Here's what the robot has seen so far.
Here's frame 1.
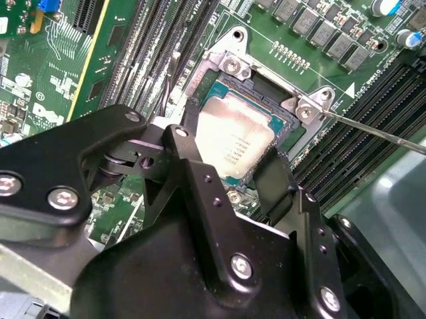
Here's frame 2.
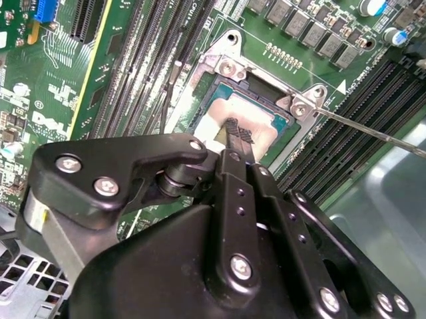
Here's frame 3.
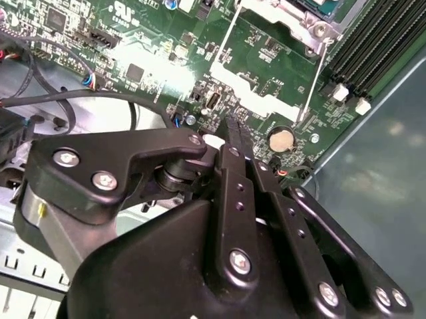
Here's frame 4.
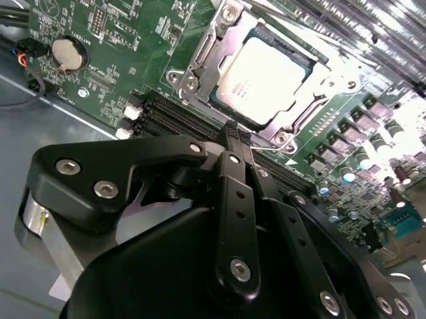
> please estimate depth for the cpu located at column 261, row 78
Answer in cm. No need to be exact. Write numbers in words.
Sixteen centimetres
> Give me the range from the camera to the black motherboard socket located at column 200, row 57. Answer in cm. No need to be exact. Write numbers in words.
Fifteen centimetres
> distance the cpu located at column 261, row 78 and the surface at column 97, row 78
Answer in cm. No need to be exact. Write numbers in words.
Eleven centimetres
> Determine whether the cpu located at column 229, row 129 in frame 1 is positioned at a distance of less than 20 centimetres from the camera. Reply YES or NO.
YES
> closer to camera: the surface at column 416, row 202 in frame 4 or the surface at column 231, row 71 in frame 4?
The surface at column 231, row 71 in frame 4
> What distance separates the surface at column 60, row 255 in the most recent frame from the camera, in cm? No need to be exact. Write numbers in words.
Seven centimetres
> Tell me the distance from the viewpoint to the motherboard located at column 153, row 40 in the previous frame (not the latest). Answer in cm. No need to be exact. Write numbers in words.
Eighteen centimetres
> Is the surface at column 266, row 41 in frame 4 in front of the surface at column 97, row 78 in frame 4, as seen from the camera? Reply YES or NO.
YES
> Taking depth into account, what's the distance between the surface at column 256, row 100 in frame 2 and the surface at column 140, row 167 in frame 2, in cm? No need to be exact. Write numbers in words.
Eight centimetres
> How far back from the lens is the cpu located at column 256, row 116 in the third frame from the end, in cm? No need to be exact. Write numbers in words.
Fifteen centimetres
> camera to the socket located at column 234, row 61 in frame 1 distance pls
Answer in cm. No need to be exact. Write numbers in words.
Thirteen centimetres
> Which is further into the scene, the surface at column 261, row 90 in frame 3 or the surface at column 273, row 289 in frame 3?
The surface at column 261, row 90 in frame 3
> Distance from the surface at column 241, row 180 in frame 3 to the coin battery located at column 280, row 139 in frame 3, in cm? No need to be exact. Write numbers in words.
Twelve centimetres
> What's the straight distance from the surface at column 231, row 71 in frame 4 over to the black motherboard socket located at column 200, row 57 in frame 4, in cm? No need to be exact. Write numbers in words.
Two centimetres
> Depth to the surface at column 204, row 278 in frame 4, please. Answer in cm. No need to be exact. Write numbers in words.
Six centimetres
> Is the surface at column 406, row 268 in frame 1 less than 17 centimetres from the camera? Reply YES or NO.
YES
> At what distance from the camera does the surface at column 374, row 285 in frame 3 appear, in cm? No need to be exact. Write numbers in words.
Eight centimetres
